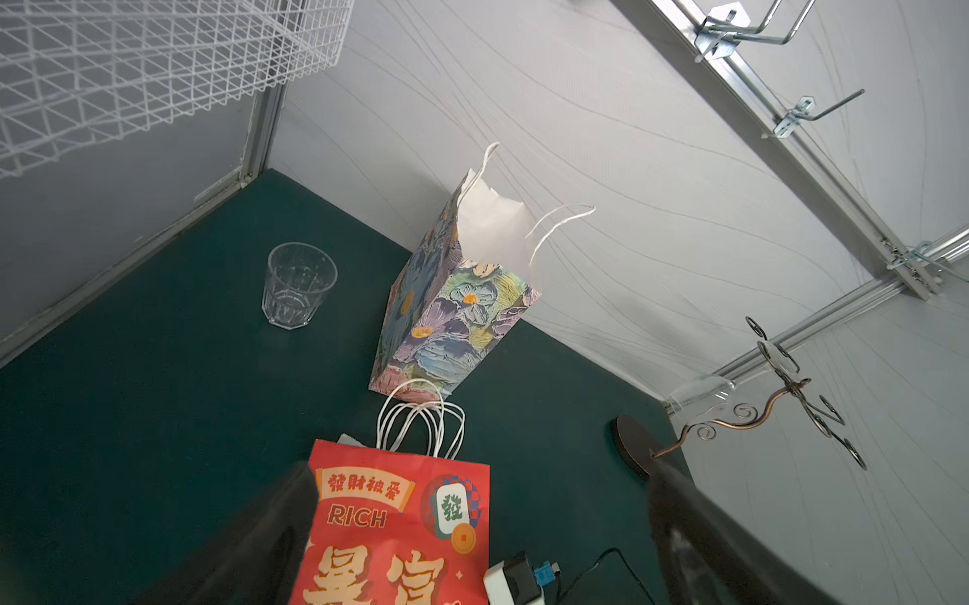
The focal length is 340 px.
1. Shift the hand to face the bag at pixel (x=398, y=534): how much over and up or down? In cm, please. Digits only. Positive means left and down.
[+8.5, +29.0]
